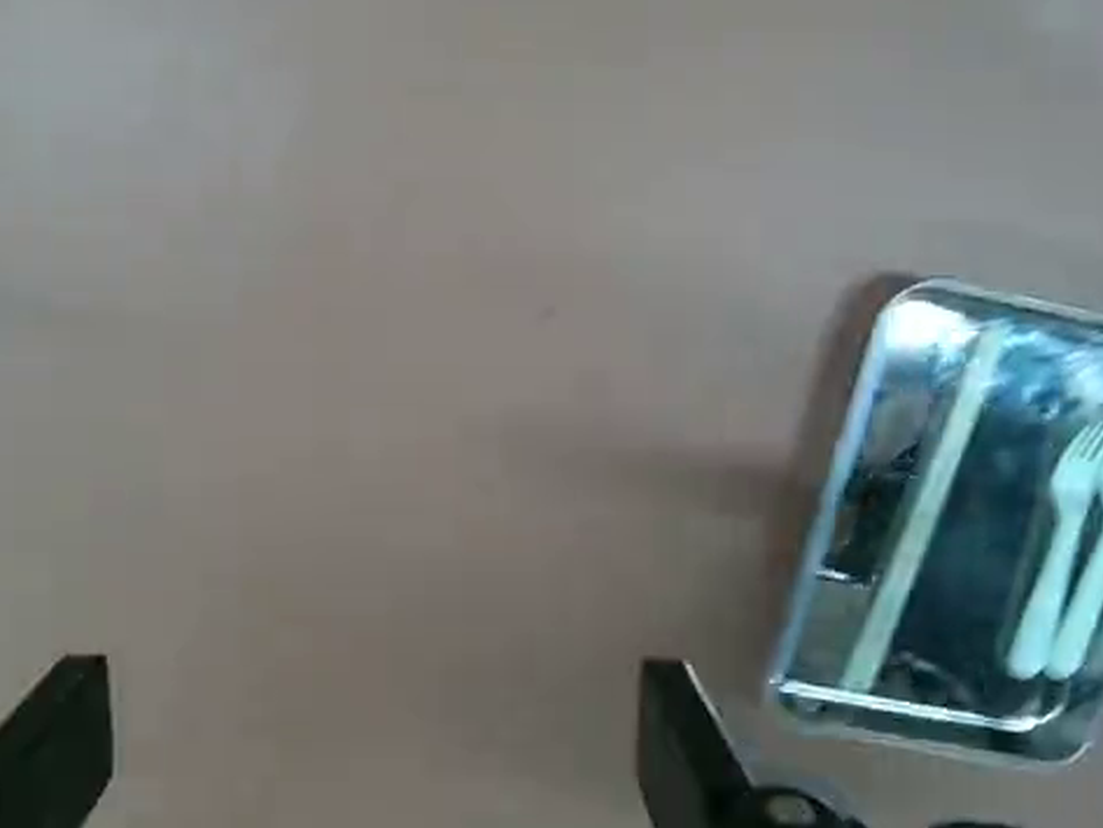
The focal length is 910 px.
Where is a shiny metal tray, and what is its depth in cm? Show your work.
Location: (924, 577)
Edges: (933, 745), (1050, 303)
Apparent span = √((1050 − 933)² + (745 − 303)²) = 457 px
True span ≈ 27.0 cm
Depth = focal length × true span / apparent span = 910 × 27.0 / 457 = 53.8 cm
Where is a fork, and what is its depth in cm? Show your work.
Location: (1073, 476)
Edges: (1016, 678), (1095, 423)
Apparent span = √((1095 − 1016)² + (678 − 423)²) = 267 px
True span ≈ 15.8 cm
Depth = focal length × true span / apparent span = 910 × 15.8 / 267 = 53.9 cm
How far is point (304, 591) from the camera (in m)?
0.519
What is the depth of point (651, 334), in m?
0.497
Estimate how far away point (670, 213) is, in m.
0.485
